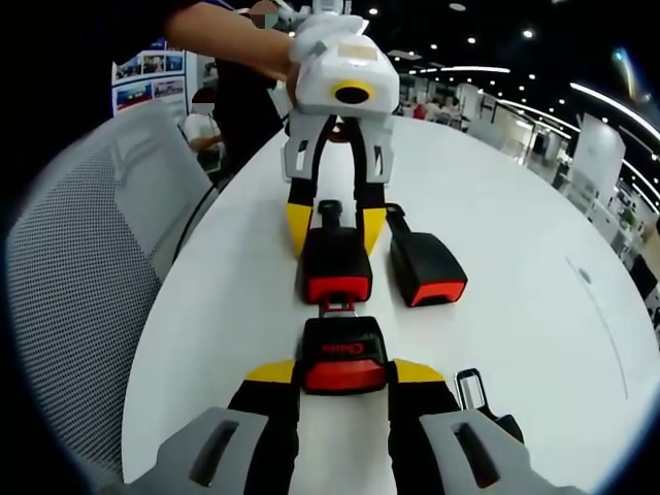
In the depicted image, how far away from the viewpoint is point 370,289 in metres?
0.159

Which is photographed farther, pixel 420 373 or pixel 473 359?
pixel 473 359

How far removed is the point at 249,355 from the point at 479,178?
1.841 feet

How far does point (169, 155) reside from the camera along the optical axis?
22.3 cm

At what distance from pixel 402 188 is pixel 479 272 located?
19.1cm

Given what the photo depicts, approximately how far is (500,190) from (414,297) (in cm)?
45.1

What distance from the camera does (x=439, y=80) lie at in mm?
3935

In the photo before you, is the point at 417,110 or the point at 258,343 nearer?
the point at 258,343

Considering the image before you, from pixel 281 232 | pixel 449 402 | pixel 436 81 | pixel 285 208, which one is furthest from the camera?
pixel 436 81

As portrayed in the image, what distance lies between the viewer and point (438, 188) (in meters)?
0.349

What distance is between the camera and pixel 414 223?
25.7 centimetres

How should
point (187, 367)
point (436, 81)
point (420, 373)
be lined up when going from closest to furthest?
1. point (420, 373)
2. point (187, 367)
3. point (436, 81)

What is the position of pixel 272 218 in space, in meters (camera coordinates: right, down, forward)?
(-0.078, -0.046, 0.254)

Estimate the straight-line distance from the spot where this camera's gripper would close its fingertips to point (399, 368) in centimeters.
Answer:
4.3

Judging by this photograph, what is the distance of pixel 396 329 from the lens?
0.502ft

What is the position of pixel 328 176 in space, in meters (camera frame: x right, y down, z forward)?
(-0.015, -0.132, 0.350)

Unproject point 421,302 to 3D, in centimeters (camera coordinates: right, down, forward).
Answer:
(6.5, 3.6, 16.0)

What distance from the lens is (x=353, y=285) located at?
0.498ft

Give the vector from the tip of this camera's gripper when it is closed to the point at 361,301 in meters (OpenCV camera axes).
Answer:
(0.015, -0.026, 0.042)

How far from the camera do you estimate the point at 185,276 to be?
179mm

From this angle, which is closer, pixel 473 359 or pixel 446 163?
pixel 473 359

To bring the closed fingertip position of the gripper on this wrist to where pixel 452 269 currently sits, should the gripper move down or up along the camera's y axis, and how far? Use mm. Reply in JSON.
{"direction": "up", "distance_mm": 51}

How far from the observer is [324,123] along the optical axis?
0.498 feet

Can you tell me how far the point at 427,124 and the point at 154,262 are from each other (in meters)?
1.509

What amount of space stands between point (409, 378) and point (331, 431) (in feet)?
0.207

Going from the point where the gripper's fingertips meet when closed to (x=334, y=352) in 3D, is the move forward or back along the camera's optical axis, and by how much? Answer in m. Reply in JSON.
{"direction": "back", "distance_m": 0.019}

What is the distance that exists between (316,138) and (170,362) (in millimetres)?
211
